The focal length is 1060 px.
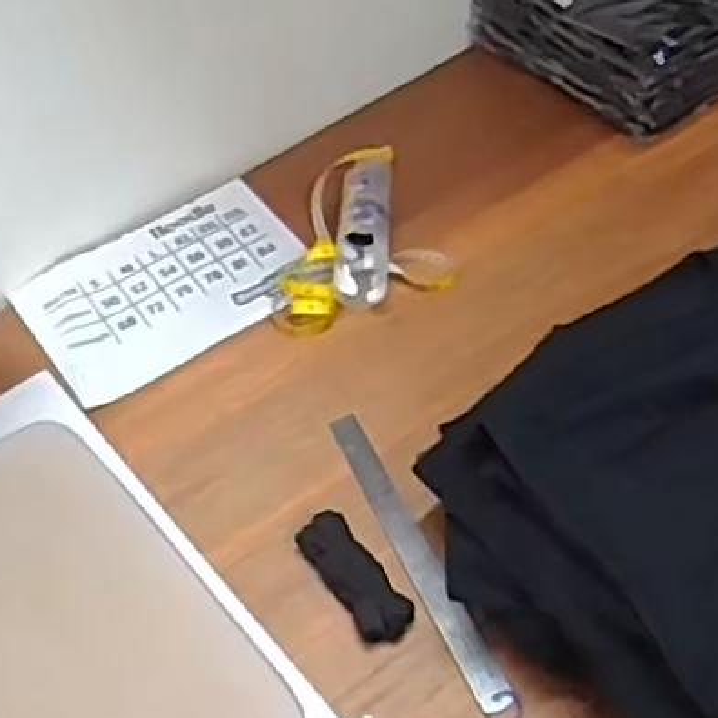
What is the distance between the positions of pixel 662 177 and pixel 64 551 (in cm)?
77.8

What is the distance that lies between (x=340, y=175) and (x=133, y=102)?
0.781 feet

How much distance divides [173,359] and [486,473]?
16.73 inches

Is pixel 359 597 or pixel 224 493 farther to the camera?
pixel 224 493

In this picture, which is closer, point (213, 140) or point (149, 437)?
point (149, 437)

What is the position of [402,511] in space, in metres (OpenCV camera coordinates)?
(0.040, 0.140, 0.955)

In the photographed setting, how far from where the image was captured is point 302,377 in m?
1.07

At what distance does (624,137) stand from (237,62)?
0.45 meters

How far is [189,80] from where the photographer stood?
1.19 metres

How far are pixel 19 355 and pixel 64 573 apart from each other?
1.288 feet

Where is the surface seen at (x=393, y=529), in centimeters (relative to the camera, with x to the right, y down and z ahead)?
(3.1, 15.4, 94.3)

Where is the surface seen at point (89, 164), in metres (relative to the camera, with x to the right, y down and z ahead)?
(-0.297, -0.213, 1.199)

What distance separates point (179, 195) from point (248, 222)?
0.310 feet

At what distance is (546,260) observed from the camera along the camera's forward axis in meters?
1.14

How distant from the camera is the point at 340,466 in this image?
1.00m

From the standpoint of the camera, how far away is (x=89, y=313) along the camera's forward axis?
115.2 cm

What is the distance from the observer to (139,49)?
1.16 metres

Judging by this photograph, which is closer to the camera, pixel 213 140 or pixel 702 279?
pixel 702 279

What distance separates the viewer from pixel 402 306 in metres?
1.11

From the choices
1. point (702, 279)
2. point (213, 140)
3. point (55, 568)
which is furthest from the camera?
point (213, 140)

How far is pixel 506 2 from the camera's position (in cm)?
130.4

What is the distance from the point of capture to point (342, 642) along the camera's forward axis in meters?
0.89

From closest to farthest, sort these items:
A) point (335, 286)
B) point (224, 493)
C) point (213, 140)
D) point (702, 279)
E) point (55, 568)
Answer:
point (55, 568) → point (702, 279) → point (224, 493) → point (335, 286) → point (213, 140)
